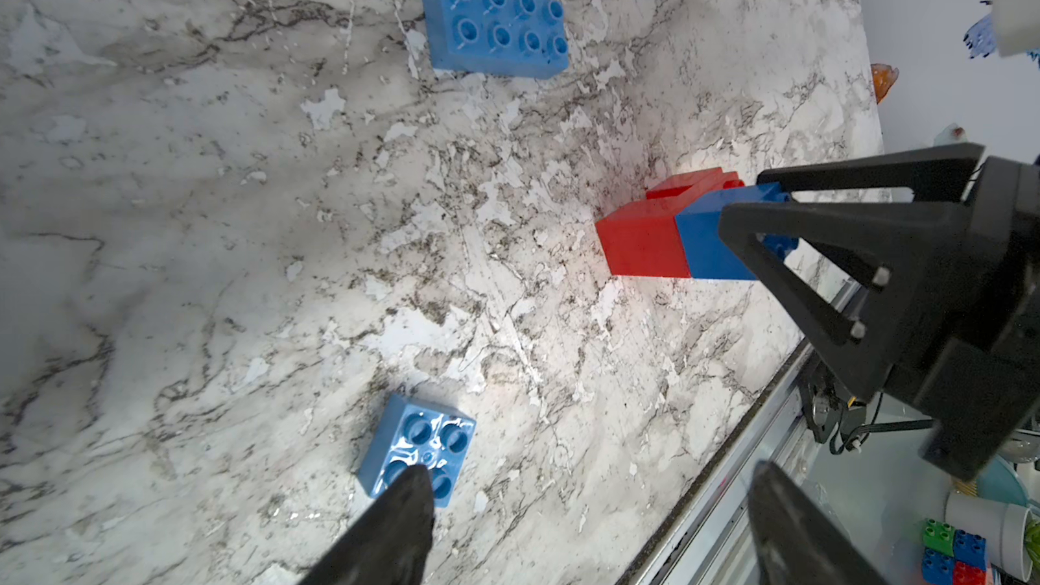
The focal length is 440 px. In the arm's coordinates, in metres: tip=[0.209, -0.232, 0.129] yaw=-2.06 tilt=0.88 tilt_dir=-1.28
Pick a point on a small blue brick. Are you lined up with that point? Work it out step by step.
Small blue brick: at (421, 443)
Spot straight below the gripper: (403, 384)
Error right in the picture: about 0.000 m
Error up in the picture: about -0.016 m
Picture right, in the arm's axes = (cos(yaw), sin(yaw)) = (cos(-2.06), sin(-2.06)) = (-0.470, -0.883)
Picture up, in the arm's axes = (-sin(yaw), cos(yaw)) = (0.883, -0.470)
Move = error right * picture right + error up * picture up = 0.000 * (-0.470, -0.883) + (-0.016) * (0.883, -0.470) = (-0.014, 0.008) m
Target = tip + move = (0.209, -0.232) + (-0.014, 0.008) = (0.195, -0.224) m
Length of the move = sqrt((-0.014)^2 + 0.008^2) = 0.016 m
Lined up (within 0.02 m)? 0.016 < 0.02, so yes
